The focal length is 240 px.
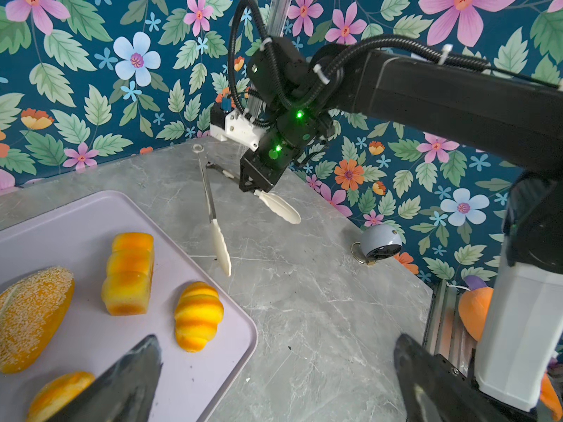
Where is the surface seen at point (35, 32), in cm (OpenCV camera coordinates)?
(-34.3, -23.3, 32.6)

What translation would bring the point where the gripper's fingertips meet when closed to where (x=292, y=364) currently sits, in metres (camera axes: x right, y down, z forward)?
(0.020, 0.176, 0.278)

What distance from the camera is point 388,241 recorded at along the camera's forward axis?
1.667 ft

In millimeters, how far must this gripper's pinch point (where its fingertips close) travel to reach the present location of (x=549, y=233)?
247

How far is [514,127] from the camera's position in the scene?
20.0cm

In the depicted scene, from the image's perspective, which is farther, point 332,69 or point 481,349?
point 481,349

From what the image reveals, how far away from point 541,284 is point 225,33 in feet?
2.181

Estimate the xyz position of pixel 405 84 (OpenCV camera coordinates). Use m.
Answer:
(0.121, -0.116, 0.232)

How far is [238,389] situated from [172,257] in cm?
22.0

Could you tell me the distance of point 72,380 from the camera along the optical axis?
24.2cm

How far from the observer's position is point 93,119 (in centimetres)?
44.6

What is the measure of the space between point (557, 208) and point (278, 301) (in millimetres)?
366

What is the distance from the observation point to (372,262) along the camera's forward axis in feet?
1.870

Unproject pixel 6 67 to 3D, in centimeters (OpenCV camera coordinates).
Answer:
(-38.2, -18.8, 32.5)

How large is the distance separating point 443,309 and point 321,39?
0.673 m

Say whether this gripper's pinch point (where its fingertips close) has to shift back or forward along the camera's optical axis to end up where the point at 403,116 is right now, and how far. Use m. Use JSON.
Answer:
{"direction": "forward", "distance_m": 0.151}

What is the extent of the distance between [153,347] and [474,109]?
28.3 cm

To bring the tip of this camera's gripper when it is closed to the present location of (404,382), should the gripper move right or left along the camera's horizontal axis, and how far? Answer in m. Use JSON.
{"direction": "right", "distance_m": 0.052}

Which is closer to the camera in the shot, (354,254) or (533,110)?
(533,110)

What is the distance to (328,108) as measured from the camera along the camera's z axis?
281mm

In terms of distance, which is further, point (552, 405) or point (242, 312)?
point (552, 405)

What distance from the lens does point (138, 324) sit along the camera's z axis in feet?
1.090

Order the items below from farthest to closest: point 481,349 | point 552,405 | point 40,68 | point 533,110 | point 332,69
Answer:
1. point 552,405
2. point 40,68
3. point 481,349
4. point 332,69
5. point 533,110

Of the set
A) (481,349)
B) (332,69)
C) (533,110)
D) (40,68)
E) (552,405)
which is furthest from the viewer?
(552,405)

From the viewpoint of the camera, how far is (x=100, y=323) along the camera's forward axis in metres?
0.317

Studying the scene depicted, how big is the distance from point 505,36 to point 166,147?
695 mm

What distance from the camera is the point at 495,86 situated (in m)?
0.200
